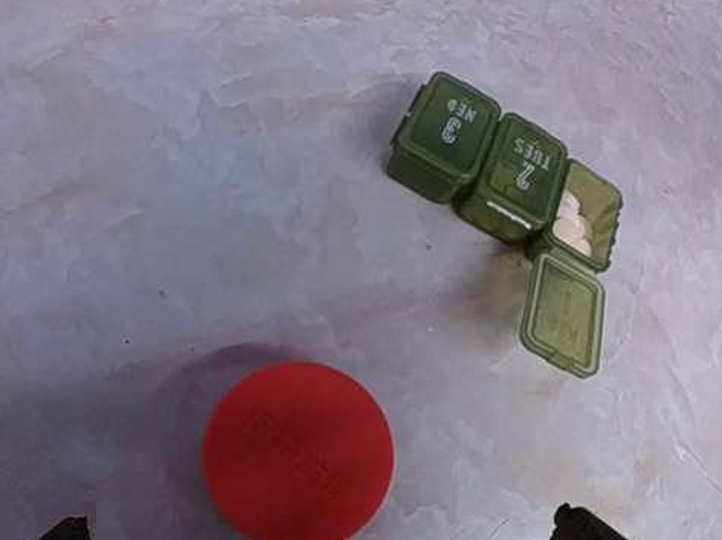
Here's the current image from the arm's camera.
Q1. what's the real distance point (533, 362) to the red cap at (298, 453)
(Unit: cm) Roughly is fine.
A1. 9 cm

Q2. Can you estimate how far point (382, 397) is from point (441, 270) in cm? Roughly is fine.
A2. 5 cm

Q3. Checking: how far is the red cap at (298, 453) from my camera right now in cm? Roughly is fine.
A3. 13 cm

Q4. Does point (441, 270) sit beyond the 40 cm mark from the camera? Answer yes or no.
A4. no

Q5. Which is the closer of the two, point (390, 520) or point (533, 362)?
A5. point (390, 520)

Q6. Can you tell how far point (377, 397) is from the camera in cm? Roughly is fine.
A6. 16 cm

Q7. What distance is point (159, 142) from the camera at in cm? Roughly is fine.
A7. 17 cm

